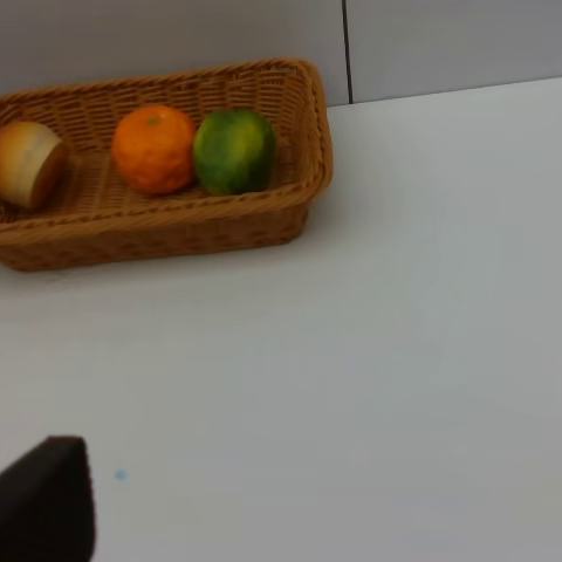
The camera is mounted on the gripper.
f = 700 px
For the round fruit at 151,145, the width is 0.065 m.
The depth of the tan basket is 0.501 m.
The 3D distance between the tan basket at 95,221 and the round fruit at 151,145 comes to 0.096 m.
